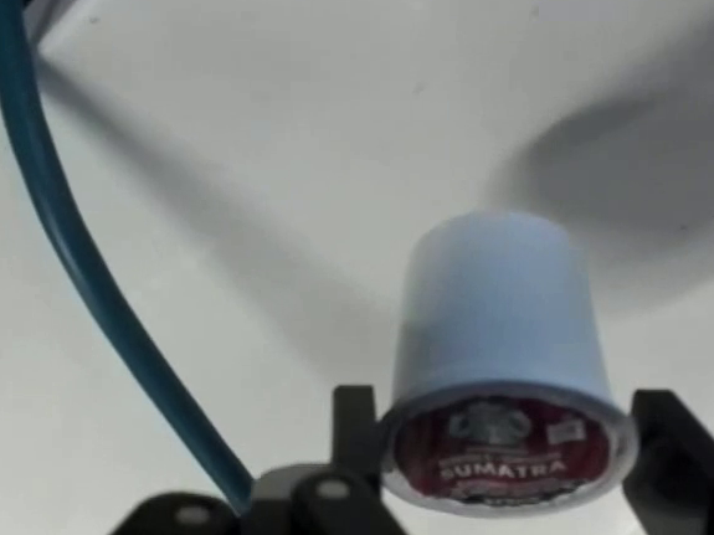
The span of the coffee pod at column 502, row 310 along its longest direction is 6.1 cm.
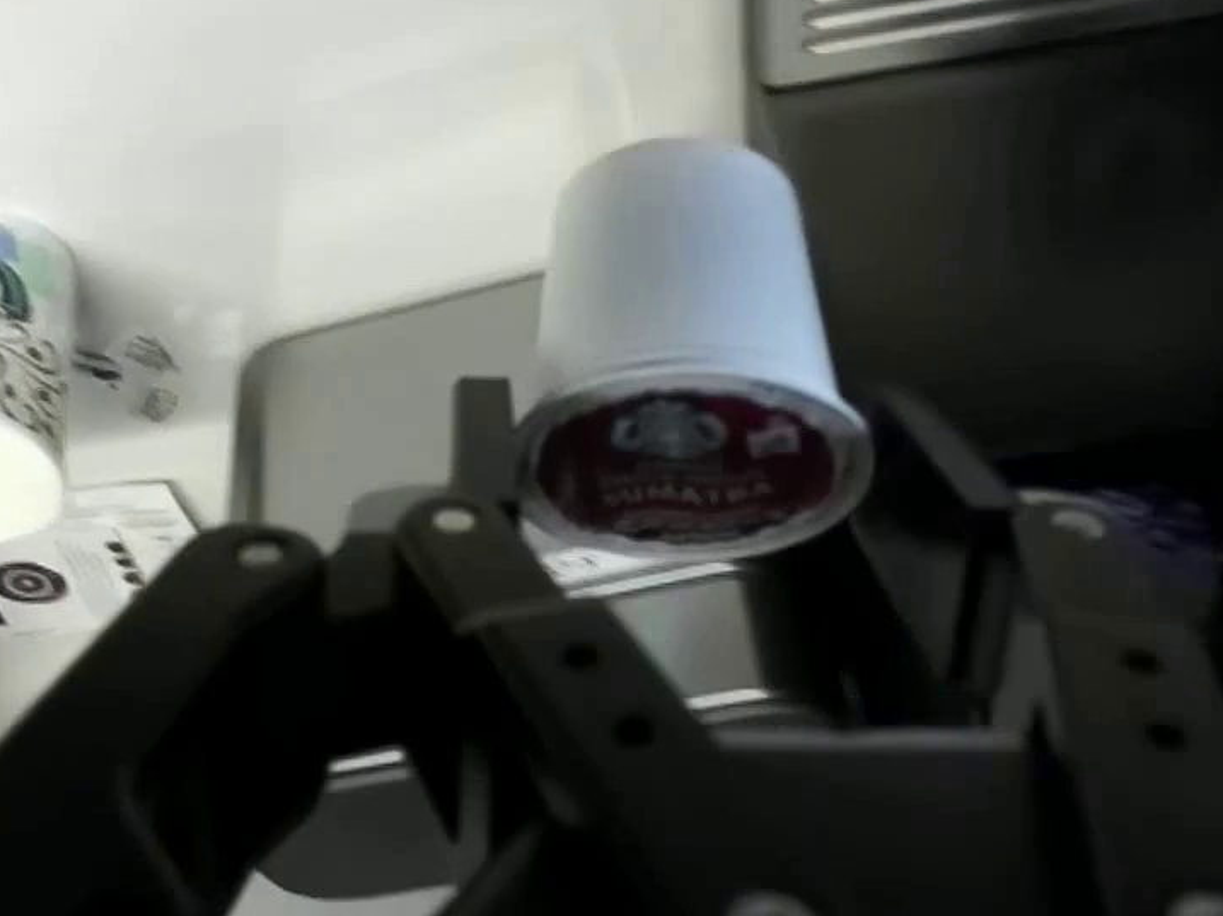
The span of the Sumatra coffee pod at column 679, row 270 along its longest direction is 6.2 cm.
